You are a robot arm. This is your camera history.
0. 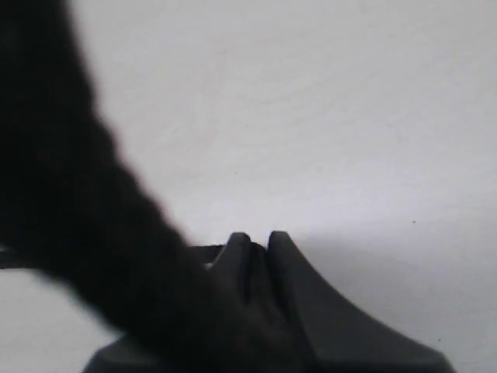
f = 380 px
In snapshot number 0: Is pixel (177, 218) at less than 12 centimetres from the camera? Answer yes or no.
no
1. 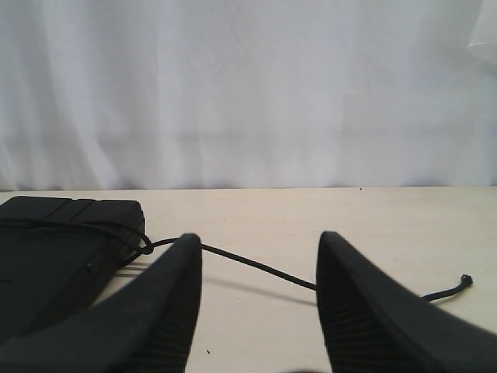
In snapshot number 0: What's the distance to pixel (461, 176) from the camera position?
~14.5 centimetres
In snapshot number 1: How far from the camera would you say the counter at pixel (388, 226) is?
~59.6 centimetres
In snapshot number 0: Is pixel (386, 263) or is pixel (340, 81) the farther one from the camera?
pixel (340, 81)
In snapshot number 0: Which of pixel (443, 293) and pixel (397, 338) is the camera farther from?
pixel (443, 293)
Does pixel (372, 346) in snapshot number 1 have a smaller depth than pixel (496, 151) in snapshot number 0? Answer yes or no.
yes
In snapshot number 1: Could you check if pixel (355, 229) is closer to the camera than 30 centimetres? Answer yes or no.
no
